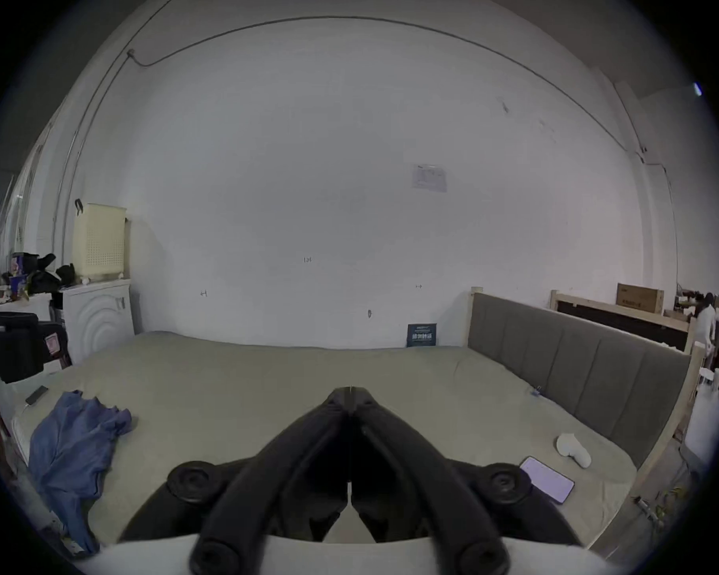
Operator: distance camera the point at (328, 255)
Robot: 1164 mm, roughly.
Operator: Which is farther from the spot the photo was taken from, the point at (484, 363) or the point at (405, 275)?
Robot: My answer is the point at (405, 275).
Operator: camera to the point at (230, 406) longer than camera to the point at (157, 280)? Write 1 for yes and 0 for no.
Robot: 0
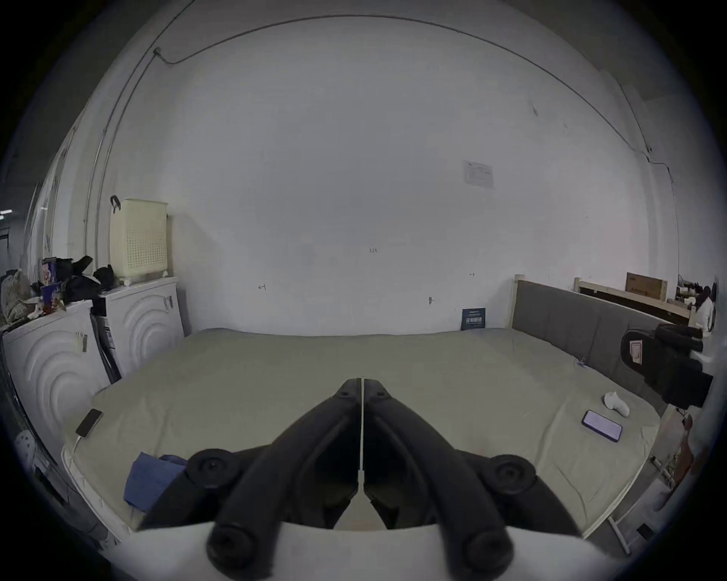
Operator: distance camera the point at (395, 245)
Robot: 1153 mm, roughly.
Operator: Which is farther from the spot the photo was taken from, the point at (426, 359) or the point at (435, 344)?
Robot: My answer is the point at (435, 344).
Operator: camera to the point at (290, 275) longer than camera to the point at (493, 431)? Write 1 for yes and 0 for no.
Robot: 1
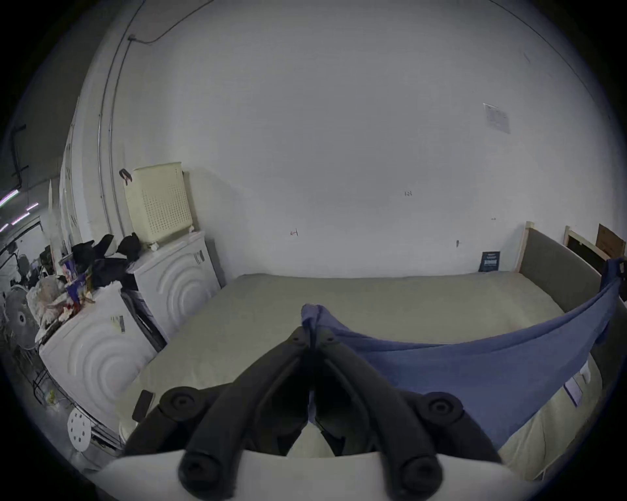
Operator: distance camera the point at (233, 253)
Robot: 1221 mm, roughly.
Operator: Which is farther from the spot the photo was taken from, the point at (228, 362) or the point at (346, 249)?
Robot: My answer is the point at (346, 249).
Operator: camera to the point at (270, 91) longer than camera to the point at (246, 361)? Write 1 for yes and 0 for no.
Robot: 1
